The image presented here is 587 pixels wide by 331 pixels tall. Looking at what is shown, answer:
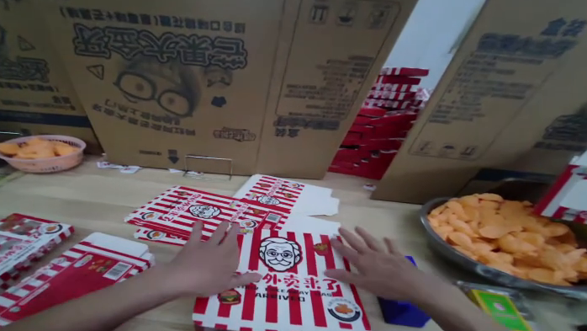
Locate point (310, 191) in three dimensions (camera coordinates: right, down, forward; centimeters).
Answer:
(4.8, 10.5, 79.5)

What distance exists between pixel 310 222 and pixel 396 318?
12.14 inches

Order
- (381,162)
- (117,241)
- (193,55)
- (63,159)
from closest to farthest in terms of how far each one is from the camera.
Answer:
(117,241)
(193,55)
(63,159)
(381,162)

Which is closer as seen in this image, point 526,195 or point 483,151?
point 526,195

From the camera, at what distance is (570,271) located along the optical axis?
53.8cm

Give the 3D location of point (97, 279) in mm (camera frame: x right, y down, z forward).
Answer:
(-313, 236, 337)

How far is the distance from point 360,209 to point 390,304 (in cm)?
35.6

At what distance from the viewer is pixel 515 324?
437 mm

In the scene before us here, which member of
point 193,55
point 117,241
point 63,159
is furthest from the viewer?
point 63,159

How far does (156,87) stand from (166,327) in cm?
66.4

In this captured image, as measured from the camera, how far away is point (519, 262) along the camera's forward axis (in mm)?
580

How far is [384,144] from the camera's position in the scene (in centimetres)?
94.3

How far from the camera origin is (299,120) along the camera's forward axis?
74.6cm

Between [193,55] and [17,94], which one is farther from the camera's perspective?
[17,94]

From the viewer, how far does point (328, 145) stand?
0.816m

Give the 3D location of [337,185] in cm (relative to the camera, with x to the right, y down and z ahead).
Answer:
(13.6, 9.1, 89.0)

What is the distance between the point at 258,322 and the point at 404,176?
0.658m

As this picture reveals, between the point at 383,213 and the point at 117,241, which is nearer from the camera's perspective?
the point at 117,241

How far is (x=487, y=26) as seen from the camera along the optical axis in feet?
2.174

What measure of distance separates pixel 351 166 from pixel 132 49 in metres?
0.743

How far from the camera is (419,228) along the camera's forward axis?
70.7 centimetres

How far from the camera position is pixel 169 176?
2.547 feet

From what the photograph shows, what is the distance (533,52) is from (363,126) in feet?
1.187
